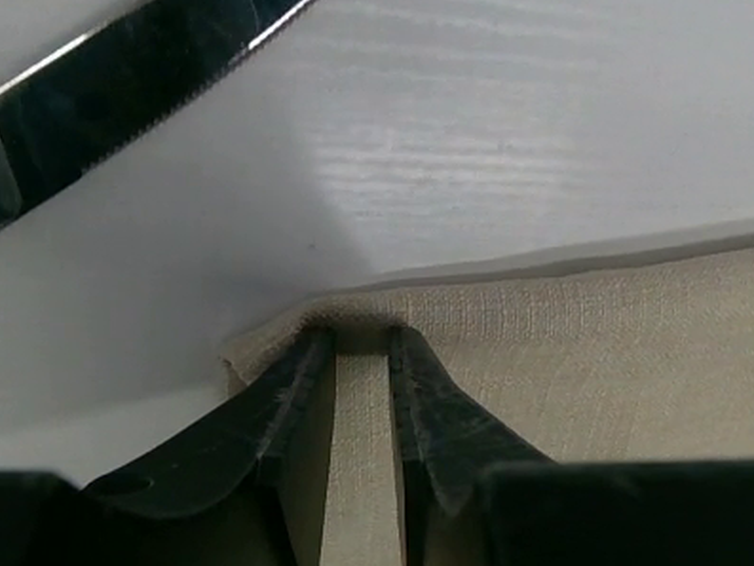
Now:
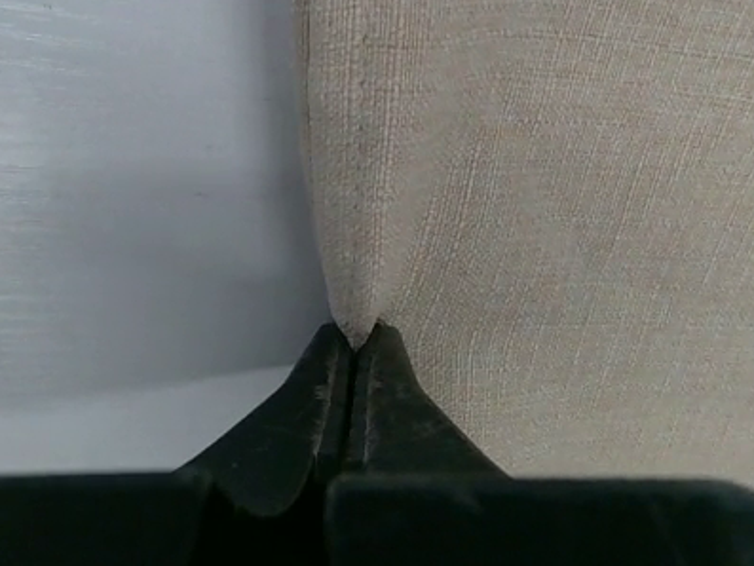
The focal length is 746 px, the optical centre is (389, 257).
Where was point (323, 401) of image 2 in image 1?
on the gripper
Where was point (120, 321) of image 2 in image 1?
hidden
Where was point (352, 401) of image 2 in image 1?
on the gripper
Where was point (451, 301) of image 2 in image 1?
hidden
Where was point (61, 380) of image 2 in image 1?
out of view
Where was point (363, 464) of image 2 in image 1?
on the gripper
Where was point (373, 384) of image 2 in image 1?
on the gripper
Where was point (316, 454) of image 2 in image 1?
on the gripper
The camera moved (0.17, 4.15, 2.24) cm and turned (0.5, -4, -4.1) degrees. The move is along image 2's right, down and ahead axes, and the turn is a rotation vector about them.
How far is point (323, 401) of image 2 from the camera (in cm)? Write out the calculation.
Same point in image 1: it moves with the camera, so can't triangulate
Depth by eye ≈ 10.0 cm
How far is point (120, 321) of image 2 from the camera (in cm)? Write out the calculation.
Same point in image 1: hidden, so can't triangulate
Depth by eye ≈ 13.8 cm
